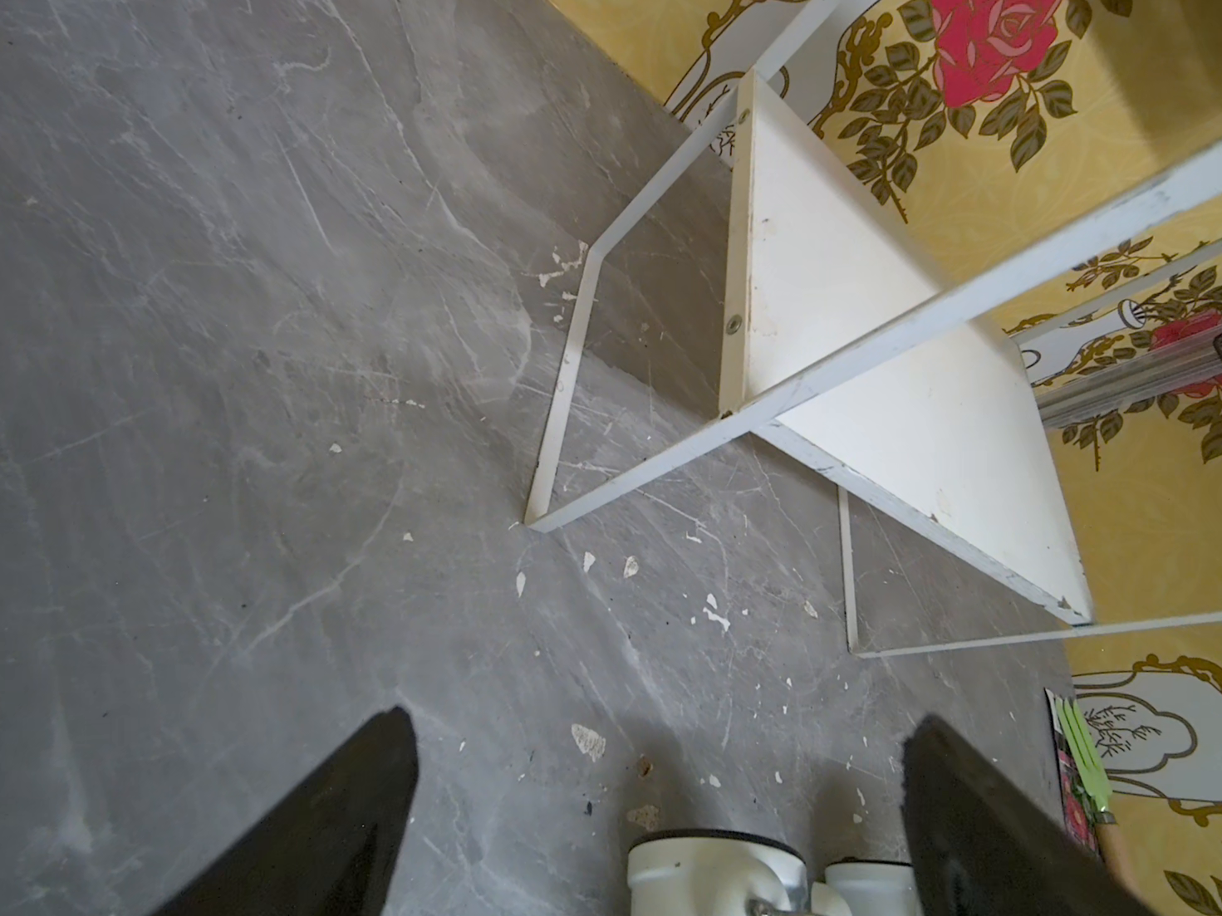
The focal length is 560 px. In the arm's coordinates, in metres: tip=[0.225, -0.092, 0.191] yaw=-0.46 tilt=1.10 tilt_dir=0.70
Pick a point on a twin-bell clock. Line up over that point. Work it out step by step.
Twin-bell clock: at (707, 887)
Going straight down, the gripper lands at: (367, 743)
Offset right in the image ≈ 0.113 m
Offset up in the image ≈ -0.046 m
Image right, in the arm's axes = (cos(yaw), sin(yaw)) = (cos(-0.46), sin(-0.46)) = (0.896, -0.444)
Image up, in the arm's axes = (-sin(yaw), cos(yaw)) = (0.444, 0.896)
Move = offset right · image right + offset up · image up = 0.113 · (0.896, -0.444) + (-0.046) · (0.444, 0.896) = (0.081, -0.091) m
New position = tip + move = (0.225, -0.092) + (0.081, -0.091) = (0.306, -0.183) m
Distance to move = √(0.081² + (-0.091)²) = 0.122 m
Lined up before the move (within 0.02 m)? 0.122 ≥ 0.02, so no
